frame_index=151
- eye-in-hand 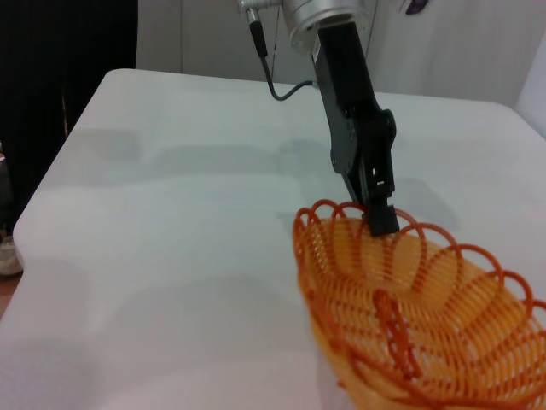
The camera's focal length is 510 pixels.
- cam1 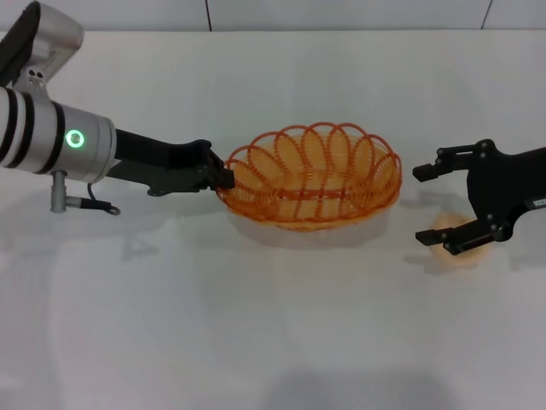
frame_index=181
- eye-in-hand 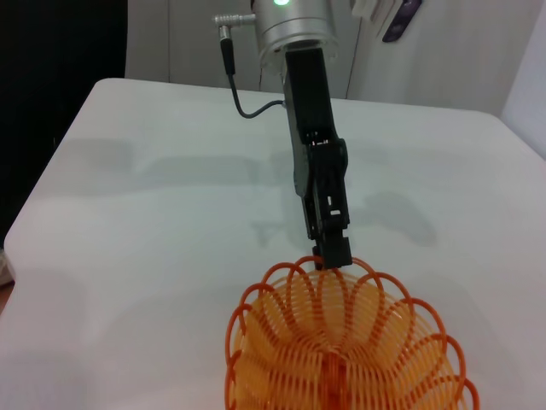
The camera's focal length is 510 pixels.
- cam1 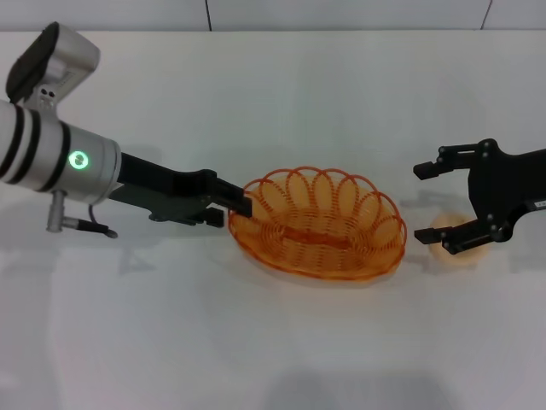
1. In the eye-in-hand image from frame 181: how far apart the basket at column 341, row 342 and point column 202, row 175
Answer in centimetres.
26.4
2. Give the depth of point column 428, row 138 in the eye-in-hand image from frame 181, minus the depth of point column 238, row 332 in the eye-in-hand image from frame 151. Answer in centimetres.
34.1
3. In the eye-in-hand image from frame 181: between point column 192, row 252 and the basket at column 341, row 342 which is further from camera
point column 192, row 252
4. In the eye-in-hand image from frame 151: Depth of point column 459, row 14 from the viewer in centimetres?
105.7
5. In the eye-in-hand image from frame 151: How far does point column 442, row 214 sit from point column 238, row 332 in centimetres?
25.7
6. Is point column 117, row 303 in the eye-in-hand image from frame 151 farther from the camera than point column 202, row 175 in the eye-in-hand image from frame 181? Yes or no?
No
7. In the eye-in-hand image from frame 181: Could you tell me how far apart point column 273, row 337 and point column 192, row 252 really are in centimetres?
13.5
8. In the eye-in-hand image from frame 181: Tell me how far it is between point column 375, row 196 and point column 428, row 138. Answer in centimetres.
19.8
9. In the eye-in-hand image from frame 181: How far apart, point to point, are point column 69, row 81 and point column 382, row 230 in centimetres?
108.7
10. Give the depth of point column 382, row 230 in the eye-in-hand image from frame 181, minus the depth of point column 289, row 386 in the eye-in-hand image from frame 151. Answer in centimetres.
16.9
